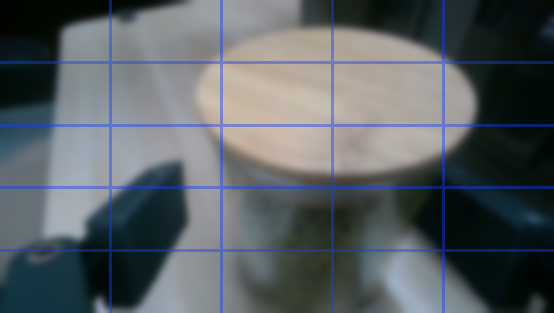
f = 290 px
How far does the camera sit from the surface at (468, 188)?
8 centimeters
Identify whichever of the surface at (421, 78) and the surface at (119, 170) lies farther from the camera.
The surface at (119, 170)
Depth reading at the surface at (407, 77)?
10 centimeters
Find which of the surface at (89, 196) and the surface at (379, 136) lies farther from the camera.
The surface at (89, 196)
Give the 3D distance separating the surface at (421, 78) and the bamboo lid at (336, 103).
3 centimeters
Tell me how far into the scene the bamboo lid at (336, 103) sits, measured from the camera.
9 centimeters
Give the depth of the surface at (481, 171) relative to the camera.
16 centimeters
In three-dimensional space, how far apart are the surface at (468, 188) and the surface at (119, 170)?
23 centimeters
